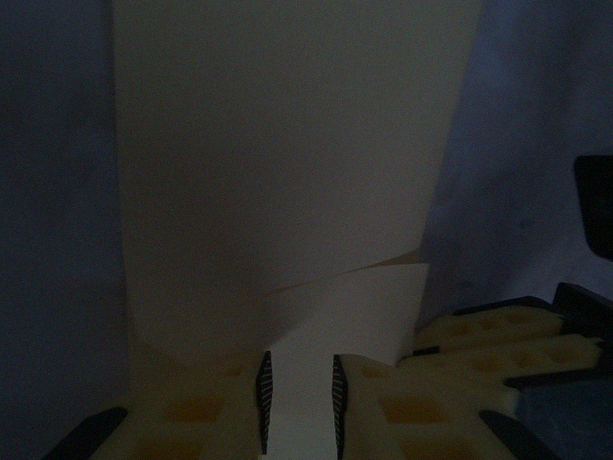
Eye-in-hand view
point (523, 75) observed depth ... 5.6 in
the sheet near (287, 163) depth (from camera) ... 3.5 in
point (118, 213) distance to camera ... 2.8 in
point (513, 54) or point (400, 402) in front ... point (400, 402)
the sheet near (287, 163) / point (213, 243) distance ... 1.0 in
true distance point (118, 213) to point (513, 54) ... 5.6 in
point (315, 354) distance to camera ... 4.7 in
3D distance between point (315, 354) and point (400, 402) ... 2.0 in
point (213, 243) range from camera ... 3.3 in
